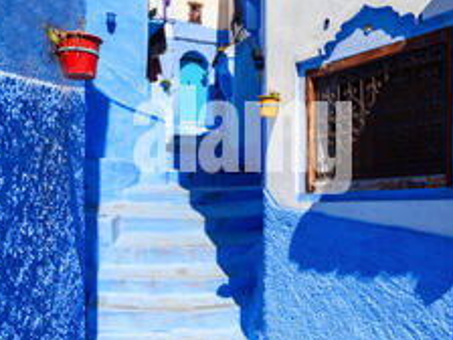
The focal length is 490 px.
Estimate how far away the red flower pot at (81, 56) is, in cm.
271.3
